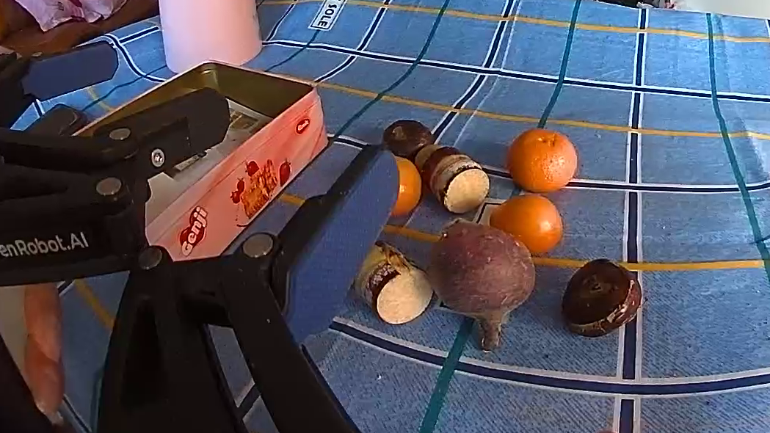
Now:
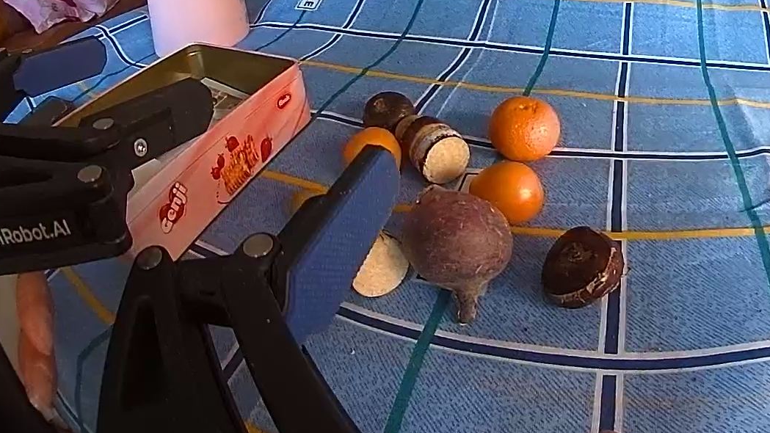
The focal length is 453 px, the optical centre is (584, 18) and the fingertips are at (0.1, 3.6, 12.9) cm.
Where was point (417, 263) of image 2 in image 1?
[442, 292]
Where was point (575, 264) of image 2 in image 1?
[595, 296]
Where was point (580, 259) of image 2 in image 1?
[601, 291]
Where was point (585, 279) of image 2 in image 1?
[605, 310]
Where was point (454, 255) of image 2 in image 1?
[482, 288]
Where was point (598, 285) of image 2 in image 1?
[618, 316]
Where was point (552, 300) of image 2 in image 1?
[572, 329]
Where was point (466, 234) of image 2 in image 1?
[493, 267]
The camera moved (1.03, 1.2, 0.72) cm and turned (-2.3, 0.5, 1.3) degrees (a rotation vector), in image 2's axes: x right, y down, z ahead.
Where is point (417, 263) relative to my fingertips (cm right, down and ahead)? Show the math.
Same point in image 1: (442, 292)
Lens distortion: too large to triangulate
Depth ~ 15.9 cm
Right of the camera ~ -7.0 cm
Down from the camera ~ 10.2 cm
Offset = (right, down, depth) - fingertips = (-7.0, 10.2, 15.9) - (0.1, 3.6, 12.9) = (-7.1, 6.6, 3.0) cm
Would the fingertips close on that exact spot? no
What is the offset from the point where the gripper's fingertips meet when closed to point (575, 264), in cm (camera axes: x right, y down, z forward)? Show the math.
Same point in image 1: (595, 296)
Lens distortion: too large to triangulate
Depth ~ 17.6 cm
Right of the camera ~ -0.4 cm
Down from the camera ~ 10.7 cm
Offset = (right, down, depth) - fingertips = (-0.4, 10.7, 17.6) - (0.1, 3.6, 12.9) = (-0.5, 7.1, 4.7) cm
Would the fingertips close on that exact spot? no
